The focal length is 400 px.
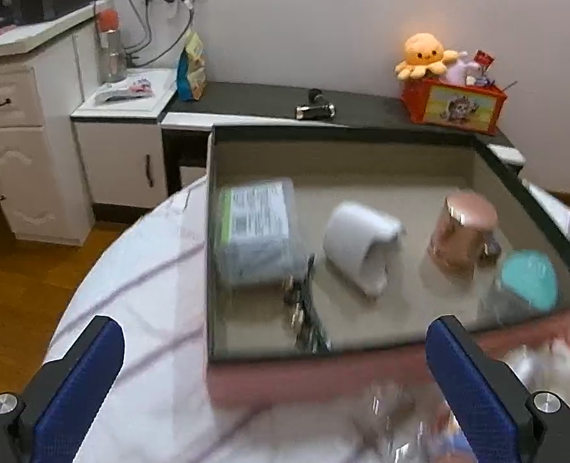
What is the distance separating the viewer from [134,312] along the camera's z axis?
257 mm

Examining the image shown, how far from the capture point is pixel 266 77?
1377mm

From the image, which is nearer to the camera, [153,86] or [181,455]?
[181,455]

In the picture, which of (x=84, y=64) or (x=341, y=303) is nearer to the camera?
(x=341, y=303)

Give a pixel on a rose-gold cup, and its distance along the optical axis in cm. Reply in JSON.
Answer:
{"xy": [465, 230], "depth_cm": 28.5}

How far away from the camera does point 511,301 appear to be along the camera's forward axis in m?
0.245

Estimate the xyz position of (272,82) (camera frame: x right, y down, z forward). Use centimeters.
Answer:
(-4.6, -54.8, 139.6)

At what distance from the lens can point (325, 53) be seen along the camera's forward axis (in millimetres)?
1311

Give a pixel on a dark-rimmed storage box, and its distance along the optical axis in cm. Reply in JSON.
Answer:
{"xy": [565, 236], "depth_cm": 26.7}

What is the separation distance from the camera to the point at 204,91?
1.304m

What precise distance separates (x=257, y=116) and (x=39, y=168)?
70.1 cm

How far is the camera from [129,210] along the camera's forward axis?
1.329m

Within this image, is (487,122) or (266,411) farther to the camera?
(487,122)

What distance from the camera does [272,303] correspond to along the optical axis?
272 mm

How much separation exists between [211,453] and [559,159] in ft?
6.363

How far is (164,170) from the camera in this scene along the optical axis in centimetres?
121.4

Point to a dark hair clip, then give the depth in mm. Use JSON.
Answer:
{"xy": [304, 307], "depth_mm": 265}

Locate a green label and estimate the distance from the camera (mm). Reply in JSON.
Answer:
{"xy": [259, 230], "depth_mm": 264}

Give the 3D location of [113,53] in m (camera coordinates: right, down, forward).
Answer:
(-0.592, -0.610, 1.184)

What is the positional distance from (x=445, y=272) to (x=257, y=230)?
6.30 inches

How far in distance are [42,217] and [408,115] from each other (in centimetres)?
129.9

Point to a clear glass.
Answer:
(390,426)
